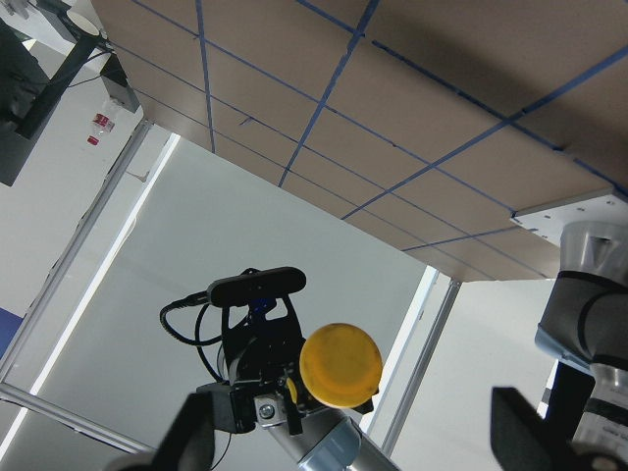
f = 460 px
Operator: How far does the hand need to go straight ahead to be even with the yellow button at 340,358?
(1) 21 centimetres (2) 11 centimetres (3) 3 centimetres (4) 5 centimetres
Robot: 4
